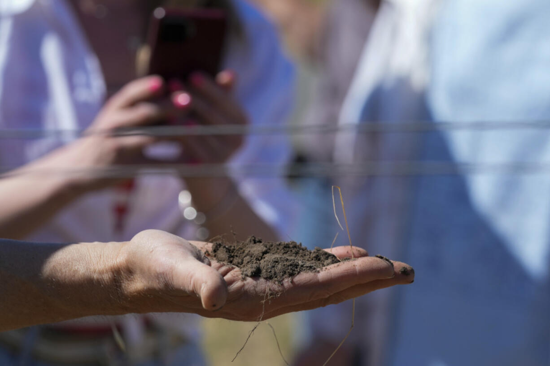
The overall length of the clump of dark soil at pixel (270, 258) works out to 8.4 cm.
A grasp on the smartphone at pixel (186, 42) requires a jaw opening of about 7.4 cm.
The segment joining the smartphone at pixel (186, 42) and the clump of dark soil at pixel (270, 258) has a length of 27.5 cm.
